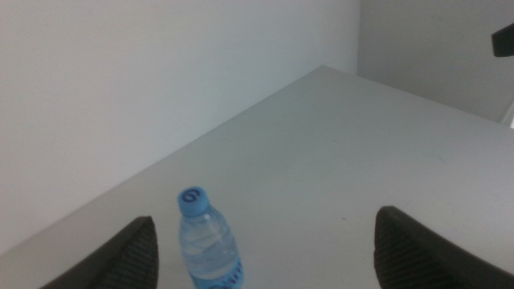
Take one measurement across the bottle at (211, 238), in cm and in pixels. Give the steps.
Real size ≈ 5.7 cm
Edges: (181, 247), (231, 233)
Apparent size = √((231 − 181)² + (247 − 233)²) = 52 px
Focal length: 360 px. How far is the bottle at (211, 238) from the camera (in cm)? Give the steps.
Depth = focal length × real size ÷ apparent size = 360 × 5.7 ÷ 52 = 39.5 cm
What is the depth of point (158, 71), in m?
0.61
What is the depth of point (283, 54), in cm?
79.7
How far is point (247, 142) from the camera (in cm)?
71.4
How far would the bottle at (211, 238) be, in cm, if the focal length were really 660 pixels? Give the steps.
Depth = focal length × real size ÷ apparent size = 660 × 5.7 ÷ 52 = 72.3 cm
